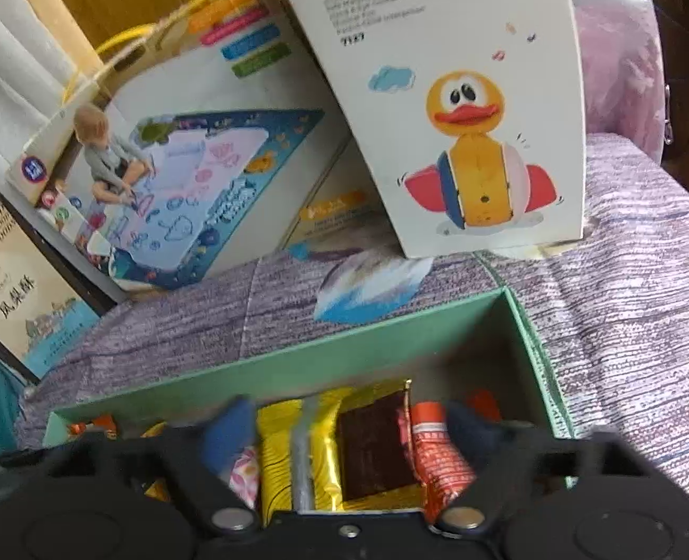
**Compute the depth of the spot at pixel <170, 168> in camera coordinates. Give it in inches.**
Approximately 11.5 in.

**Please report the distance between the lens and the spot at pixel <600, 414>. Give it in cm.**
Approximately 16.4 cm.

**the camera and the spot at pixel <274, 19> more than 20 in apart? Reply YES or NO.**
NO

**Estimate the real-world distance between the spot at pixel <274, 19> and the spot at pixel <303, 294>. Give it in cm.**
The distance is about 21.0 cm.

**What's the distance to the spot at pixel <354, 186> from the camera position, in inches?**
12.7 in.

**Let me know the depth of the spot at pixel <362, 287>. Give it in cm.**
Roughly 29.4 cm from the viewpoint.

